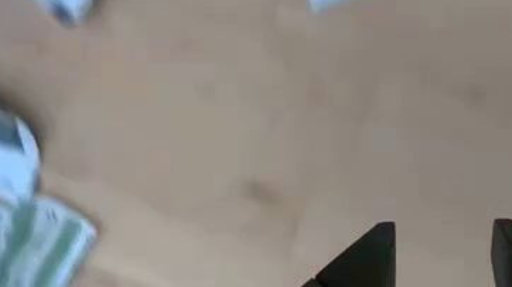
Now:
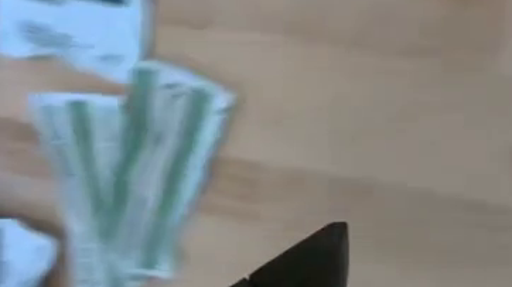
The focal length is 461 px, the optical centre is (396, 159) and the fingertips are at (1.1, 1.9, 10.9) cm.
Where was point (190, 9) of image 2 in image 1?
[69, 167]
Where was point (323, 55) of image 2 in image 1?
[165, 218]
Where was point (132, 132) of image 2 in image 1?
[17, 236]
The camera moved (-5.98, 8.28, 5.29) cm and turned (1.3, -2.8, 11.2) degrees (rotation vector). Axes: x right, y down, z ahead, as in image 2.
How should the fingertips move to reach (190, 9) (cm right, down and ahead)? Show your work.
Match in image 1: (69, 167)
Lens distortion: small
Corrected for the turn = (69, 167) rotated by (-1.3, 2.8, -11.2) degrees = (109, 236)
Disparity in y = 236 - 9 = 227 px
Pixels from centre = 236 - 159 = 77 px
Depth = (focal length * move down - pixels from centre * move ahead) / disparity = (461 * 8.28 - 77 * 5.29) / 227 = (3817.08 - 407.33) / 227 = 3409.75 / 227 = 15.0 cm
Right of the camera = (x - centre x) * depth / focal length = (190 - 396) * 15.0 / 461 = -6.7 cm
Down from the camera = (y - centre y) * depth / focal length = (9 - 159) * 15.0 / 461 = -4.9 cm
From the fingertips = (right, down, depth) - fingertips = (-6.7, -4.9, 15.0) - (1.1, 1.9, 10.9) = (-7.8, -6.8, 4.1) cm
Is that point where the fingertips would close? no
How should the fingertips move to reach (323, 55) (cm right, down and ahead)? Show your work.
Match in image 1: (165, 218)
Lens distortion: small
Corrected for the turn = (165, 218) rotated by (-1.3, 2.8, -11.2) degrees = (208, 268)
Disparity in y = 268 - 55 = 213 px
Pixels from centre = 268 - 159 = 109 px
Depth = (focal length * move down - pixels from centre * move ahead) / disparity = (461 * 8.28 - 109 * 5.29) / 213 = (3817.08 - 576.61) / 213 = 3240.47 / 213 = 15.2 cm
Right of the camera = (x - centre x) * depth / focal length = (323 - 396) * 15.2 / 461 = -2.4 cm
Down from the camera = (y - centre y) * depth / focal length = (55 - 159) * 15.2 / 461 = -3.4 cm
From the fingertips = (right, down, depth) - fingertips = (-2.4, -3.4, 15.2) - (1.1, 1.9, 10.9) = (-3.5, -5.3, 4.3) cm
Is that point where the fingertips would close? no
